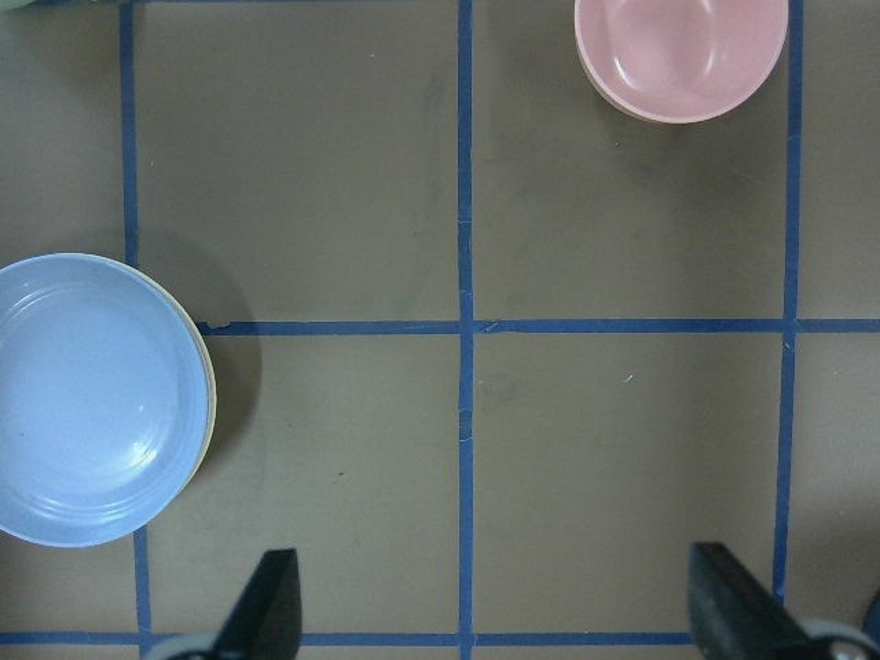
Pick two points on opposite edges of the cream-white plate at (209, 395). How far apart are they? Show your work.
Physical size ≈ 20.1 cm
Edge pixels: (107, 259), (107, 542)
Apparent size = 542 - 259 = 283 px
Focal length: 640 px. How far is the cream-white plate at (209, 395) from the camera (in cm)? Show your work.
Distance = focal length × physical size / apparent size = 640 × 20.1 / 283 = 45.5 cm
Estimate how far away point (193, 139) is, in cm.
46.6
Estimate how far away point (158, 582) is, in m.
0.49
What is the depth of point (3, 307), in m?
0.46
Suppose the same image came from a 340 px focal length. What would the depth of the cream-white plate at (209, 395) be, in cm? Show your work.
Distance = focal length × physical size / apparent size = 340 × 20.1 / 283 = 24.1 cm
